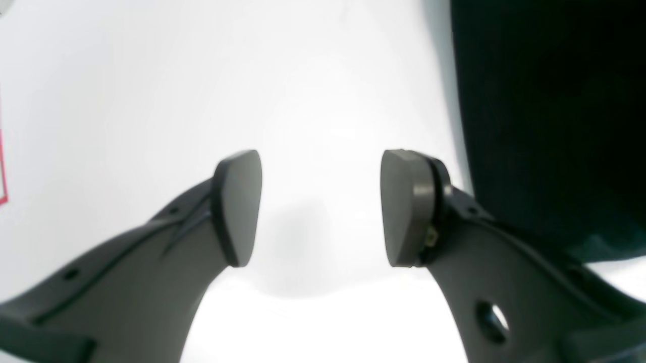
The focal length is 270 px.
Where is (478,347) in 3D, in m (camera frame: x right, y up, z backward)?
(0.040, -0.044, -0.073)

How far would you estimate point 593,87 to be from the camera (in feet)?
0.518

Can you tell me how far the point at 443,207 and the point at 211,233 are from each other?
69 millimetres

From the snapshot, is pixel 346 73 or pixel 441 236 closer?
pixel 441 236

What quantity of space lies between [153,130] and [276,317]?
0.189 m

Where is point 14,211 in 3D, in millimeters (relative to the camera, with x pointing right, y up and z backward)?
(-334, -29, -284)

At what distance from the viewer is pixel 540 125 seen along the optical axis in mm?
167

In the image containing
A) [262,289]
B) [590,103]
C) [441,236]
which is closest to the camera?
[441,236]

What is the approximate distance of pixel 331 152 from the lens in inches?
7.79

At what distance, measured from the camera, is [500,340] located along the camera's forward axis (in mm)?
66

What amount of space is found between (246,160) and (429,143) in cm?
12.8

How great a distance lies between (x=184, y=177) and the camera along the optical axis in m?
0.229

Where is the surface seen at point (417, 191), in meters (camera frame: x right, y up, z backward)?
(0.025, -0.002, -0.079)

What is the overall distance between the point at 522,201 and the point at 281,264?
0.546ft

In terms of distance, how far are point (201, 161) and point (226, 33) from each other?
0.349 ft

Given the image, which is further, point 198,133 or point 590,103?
point 198,133

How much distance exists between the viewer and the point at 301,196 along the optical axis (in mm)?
203

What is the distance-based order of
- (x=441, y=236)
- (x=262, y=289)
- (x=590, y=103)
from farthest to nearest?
(x=262, y=289)
(x=590, y=103)
(x=441, y=236)

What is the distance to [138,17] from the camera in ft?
0.804

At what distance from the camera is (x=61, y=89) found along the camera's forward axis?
269mm

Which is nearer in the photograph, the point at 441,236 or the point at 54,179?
the point at 441,236

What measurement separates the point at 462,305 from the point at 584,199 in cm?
14.2

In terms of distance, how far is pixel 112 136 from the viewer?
0.822 ft
